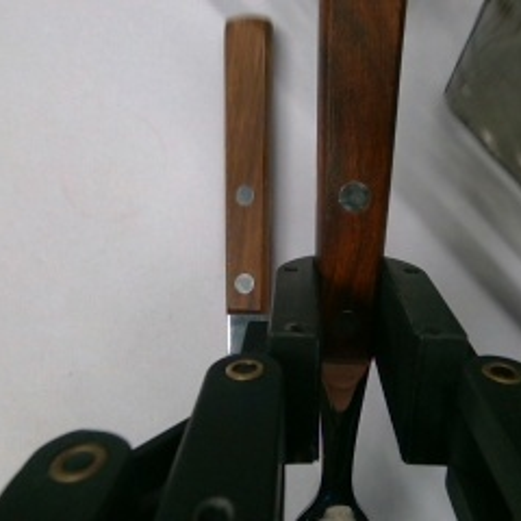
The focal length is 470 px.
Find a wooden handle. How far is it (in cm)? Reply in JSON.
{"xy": [246, 29], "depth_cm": 15.1}
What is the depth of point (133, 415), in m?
0.15
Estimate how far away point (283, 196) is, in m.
0.15
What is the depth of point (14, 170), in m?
0.17
